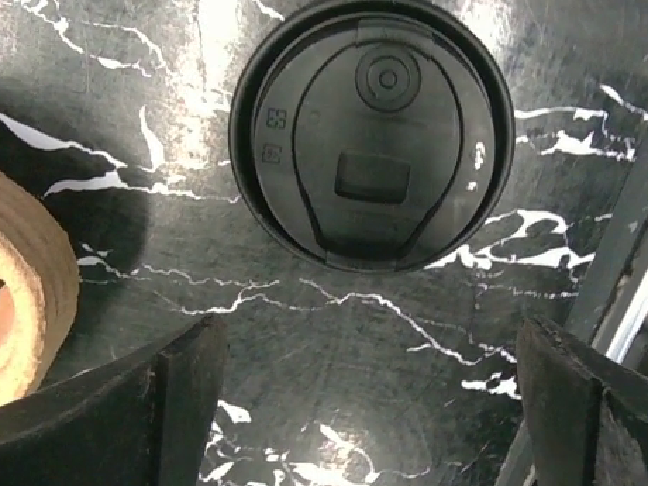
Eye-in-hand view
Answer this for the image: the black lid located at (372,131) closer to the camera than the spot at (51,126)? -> Yes
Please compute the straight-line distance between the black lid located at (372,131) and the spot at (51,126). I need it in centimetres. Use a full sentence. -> The black lid located at (372,131) and the spot at (51,126) sit about 12.9 centimetres from each other.
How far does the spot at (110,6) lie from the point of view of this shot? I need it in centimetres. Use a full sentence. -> The estimated depth of the spot at (110,6) from the camera is 22.3 centimetres.
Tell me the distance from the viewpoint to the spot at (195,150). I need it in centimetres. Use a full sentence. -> From the lens, the spot at (195,150) is about 24.0 centimetres away.
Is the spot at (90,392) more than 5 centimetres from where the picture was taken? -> Yes
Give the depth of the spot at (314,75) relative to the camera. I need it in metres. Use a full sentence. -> Seen from the camera, the spot at (314,75) lies at a depth of 0.171 metres.
